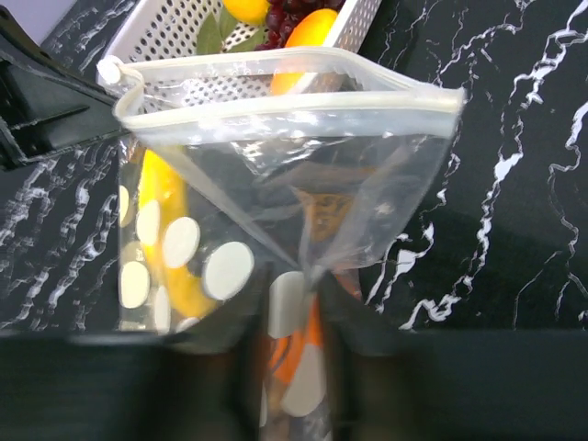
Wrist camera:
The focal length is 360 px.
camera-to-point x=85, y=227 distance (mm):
397
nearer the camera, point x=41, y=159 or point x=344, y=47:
point x=41, y=159
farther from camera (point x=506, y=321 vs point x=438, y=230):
point x=438, y=230
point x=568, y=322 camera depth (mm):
231
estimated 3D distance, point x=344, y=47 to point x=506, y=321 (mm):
247
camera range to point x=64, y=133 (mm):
241
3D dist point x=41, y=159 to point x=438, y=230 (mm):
289
